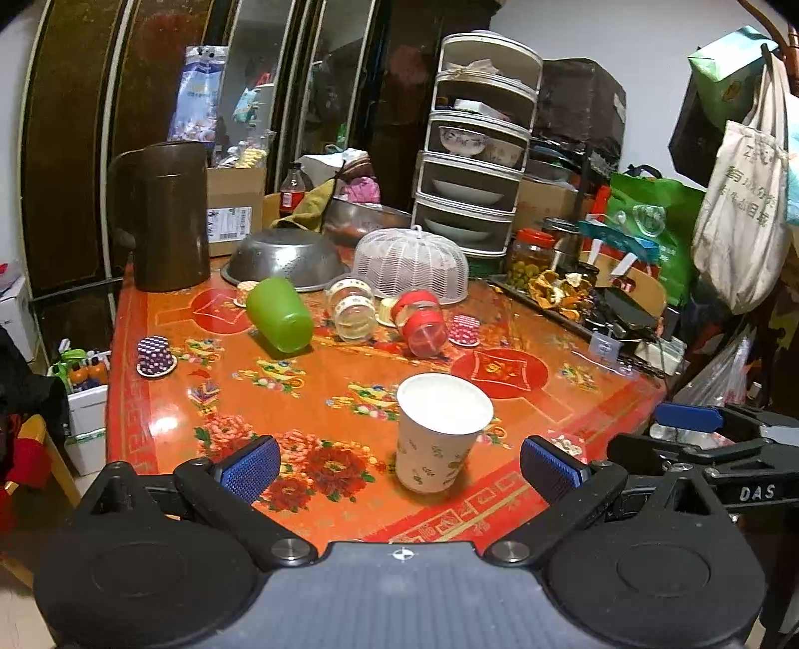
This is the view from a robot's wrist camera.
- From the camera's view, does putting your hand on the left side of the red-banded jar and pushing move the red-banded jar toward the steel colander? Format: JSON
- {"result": "no"}
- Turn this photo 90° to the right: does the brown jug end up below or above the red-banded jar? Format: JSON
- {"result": "above"}
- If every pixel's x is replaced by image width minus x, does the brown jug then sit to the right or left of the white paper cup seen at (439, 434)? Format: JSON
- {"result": "right"}
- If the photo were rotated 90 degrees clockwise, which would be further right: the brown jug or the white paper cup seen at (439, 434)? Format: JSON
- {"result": "the brown jug"}
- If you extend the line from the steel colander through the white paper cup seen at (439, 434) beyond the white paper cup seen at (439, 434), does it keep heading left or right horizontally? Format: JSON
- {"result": "right"}
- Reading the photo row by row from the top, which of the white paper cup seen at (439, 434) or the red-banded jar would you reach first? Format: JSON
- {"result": "the red-banded jar"}
